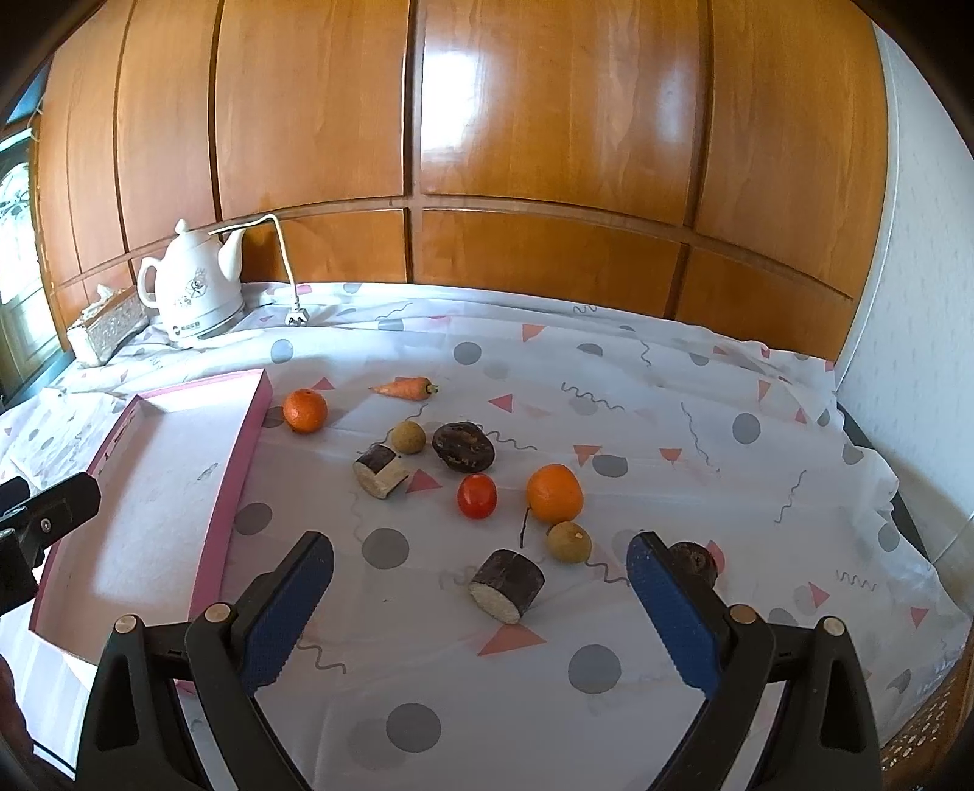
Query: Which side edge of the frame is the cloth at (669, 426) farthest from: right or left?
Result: left
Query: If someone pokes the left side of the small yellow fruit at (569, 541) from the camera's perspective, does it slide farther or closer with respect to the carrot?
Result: farther
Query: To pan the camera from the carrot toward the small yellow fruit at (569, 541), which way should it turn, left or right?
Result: right
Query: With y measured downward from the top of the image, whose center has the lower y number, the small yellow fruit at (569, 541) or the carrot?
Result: the carrot
